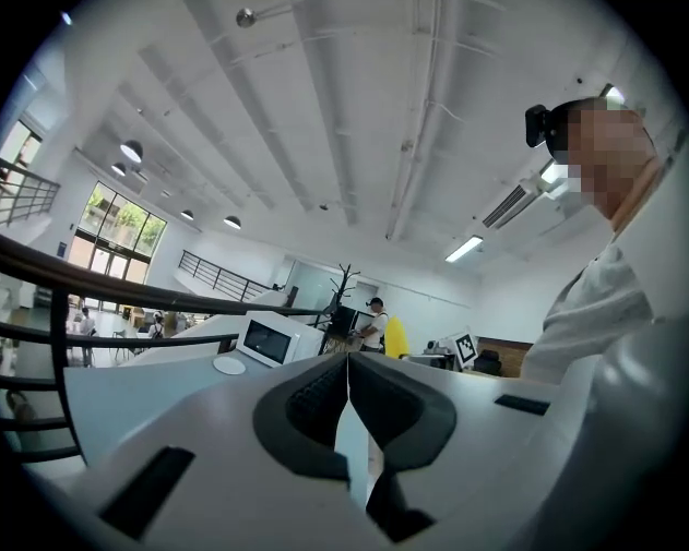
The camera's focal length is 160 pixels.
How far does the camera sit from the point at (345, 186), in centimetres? about 331.6 cm
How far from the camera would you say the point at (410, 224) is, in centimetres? about 371.9 cm
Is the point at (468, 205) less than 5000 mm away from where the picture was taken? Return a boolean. true
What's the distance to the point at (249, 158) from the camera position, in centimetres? about 318.8 cm
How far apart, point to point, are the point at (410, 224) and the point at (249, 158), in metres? about 4.254 m
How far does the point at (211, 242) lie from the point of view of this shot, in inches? about 217.3 in
